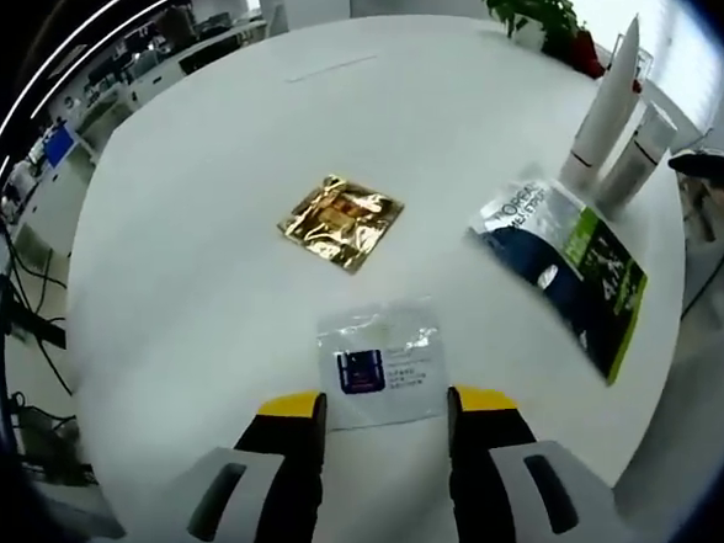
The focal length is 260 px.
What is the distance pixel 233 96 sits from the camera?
12.49 inches

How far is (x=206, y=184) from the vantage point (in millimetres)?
213

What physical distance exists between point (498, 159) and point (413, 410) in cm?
21.4

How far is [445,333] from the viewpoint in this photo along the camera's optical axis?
0.447 feet

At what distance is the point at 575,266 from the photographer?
0.140 metres

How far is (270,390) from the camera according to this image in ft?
0.421

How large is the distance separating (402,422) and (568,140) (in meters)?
0.351

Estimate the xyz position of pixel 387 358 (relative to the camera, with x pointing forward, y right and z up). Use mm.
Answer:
(133, 13, -46)

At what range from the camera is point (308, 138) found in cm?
22.6

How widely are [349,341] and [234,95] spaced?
16.77 inches

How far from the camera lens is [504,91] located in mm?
274

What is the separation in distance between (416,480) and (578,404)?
109mm

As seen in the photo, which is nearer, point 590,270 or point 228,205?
point 590,270

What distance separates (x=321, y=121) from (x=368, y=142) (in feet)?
0.225

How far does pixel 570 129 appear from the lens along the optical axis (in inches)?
9.14

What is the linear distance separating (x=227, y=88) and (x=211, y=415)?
510 millimetres

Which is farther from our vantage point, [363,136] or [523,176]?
[363,136]

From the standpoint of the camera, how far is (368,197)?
0.602ft

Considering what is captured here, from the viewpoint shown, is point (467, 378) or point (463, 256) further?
point (463, 256)

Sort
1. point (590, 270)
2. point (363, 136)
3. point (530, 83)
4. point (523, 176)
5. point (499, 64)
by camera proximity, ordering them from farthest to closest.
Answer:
point (499, 64)
point (530, 83)
point (363, 136)
point (523, 176)
point (590, 270)

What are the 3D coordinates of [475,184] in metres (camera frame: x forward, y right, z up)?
(0.184, 0.089, 0.069)

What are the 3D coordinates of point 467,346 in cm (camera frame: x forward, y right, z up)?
(13.2, 5.8, -4.2)

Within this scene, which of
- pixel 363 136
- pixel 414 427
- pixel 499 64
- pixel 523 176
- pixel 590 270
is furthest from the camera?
pixel 499 64
